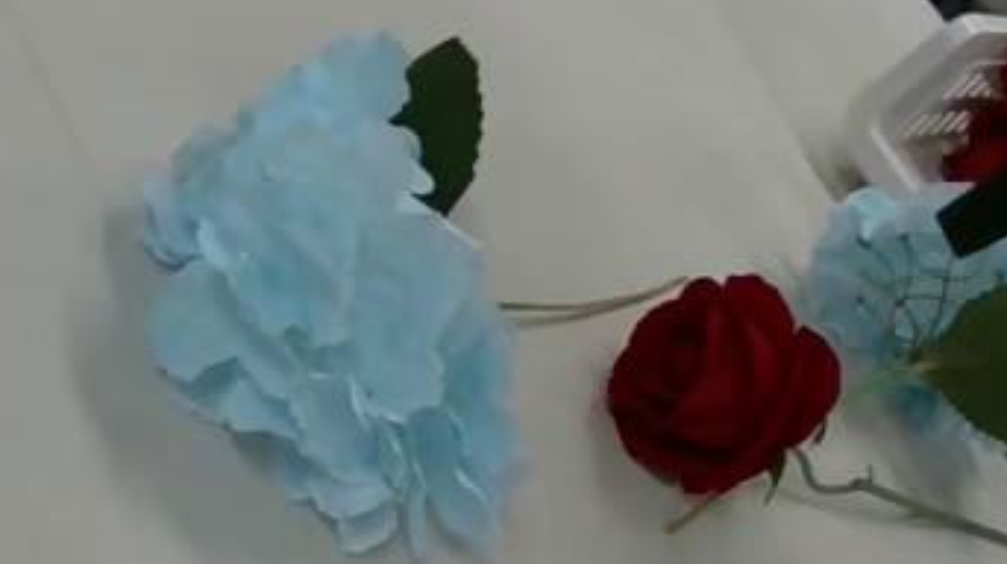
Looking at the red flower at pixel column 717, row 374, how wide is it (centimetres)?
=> 8.6 centimetres, roughly.
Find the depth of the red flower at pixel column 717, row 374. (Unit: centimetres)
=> It's roughly 44.3 centimetres from the lens.
